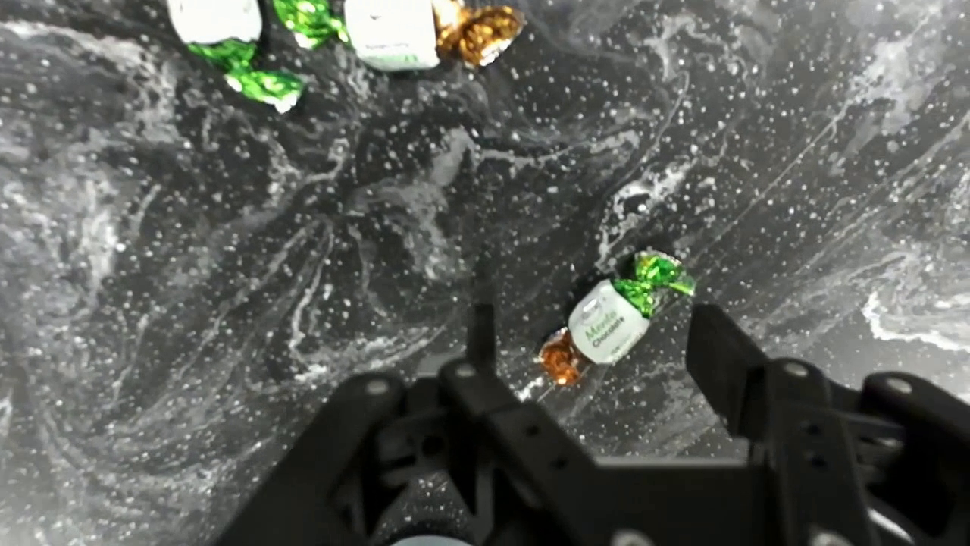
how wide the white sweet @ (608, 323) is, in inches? That'd be about 0.8 in.
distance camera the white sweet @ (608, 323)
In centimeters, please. Its depth is about 16.8 cm.
